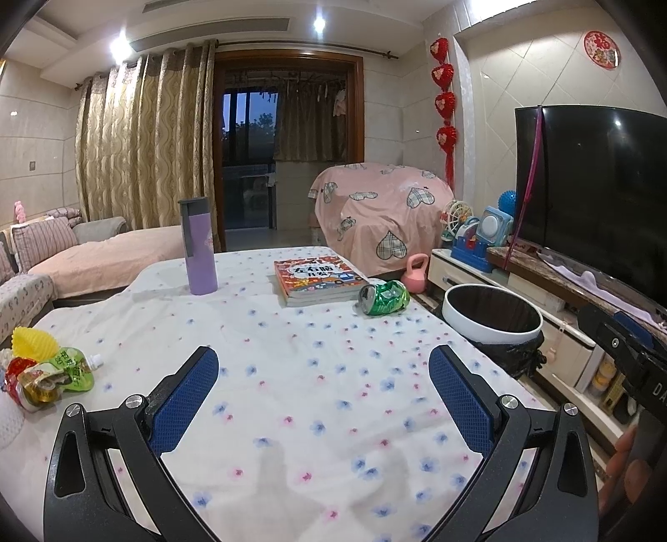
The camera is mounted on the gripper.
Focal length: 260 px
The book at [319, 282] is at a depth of 49.3 cm.
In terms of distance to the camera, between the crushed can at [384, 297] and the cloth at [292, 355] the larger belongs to the crushed can.
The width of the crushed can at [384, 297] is 9.4 cm.
